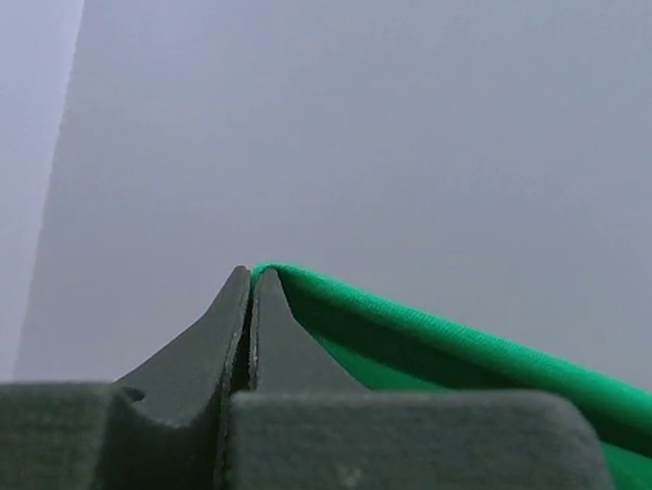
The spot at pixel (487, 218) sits 27 in from the camera.
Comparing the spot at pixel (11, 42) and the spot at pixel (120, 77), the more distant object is the spot at pixel (120, 77).
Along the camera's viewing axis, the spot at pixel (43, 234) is 29 in out.
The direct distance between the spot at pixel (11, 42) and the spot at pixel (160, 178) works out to 9 in.
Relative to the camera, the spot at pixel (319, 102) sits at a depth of 27 in.
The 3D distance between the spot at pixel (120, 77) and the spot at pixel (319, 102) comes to 10 in.
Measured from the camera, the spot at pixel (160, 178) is 28 in away.
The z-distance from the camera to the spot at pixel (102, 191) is 28 in.
